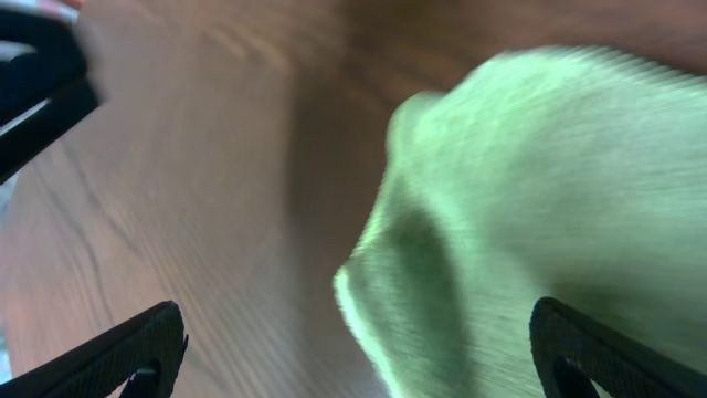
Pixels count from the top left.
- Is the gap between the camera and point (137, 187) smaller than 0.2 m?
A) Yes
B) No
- B
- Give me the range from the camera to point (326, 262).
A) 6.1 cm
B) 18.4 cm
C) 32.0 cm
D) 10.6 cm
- B
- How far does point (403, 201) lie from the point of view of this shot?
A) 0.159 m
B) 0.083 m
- A
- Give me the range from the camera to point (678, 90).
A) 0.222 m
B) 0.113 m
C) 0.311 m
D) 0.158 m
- B
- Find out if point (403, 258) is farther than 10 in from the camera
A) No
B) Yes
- A
